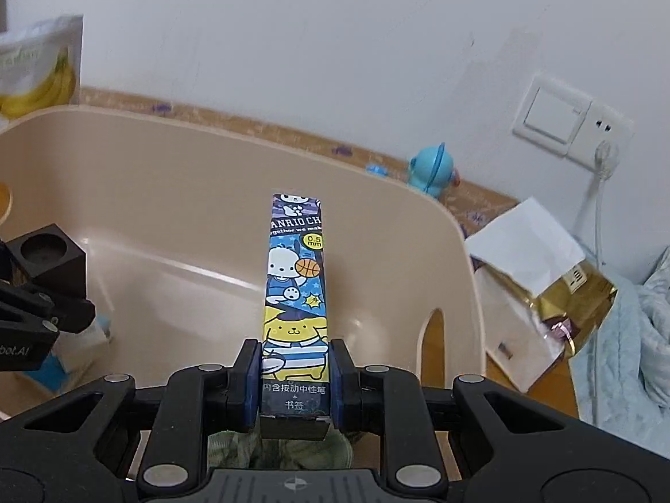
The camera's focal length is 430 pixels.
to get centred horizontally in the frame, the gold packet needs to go left.
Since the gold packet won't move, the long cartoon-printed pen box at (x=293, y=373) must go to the right in the image to meet it.
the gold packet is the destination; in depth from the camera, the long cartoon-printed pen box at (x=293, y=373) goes farther
